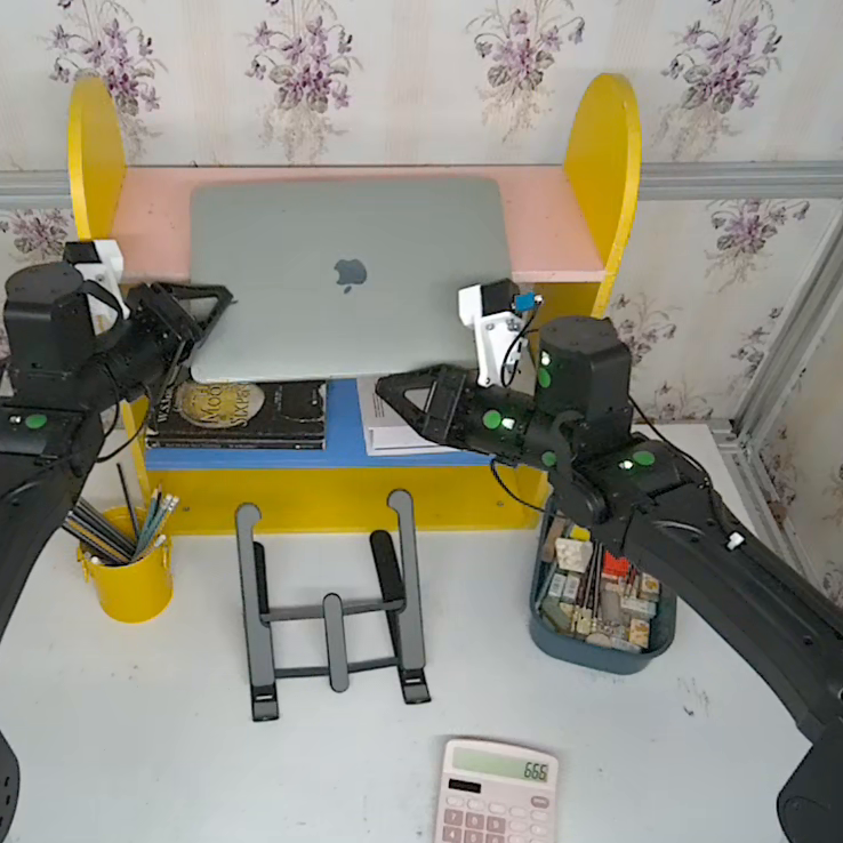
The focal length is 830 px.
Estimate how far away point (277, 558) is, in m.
1.082
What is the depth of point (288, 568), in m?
1.067
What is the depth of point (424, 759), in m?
0.906
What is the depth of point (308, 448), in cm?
99.9
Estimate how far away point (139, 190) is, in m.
0.971
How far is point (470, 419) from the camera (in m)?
0.698
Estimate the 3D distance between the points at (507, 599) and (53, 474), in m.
0.637
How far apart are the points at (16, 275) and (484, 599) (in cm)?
66.4
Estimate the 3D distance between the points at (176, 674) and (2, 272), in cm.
56.2
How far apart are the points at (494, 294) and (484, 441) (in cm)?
12.6
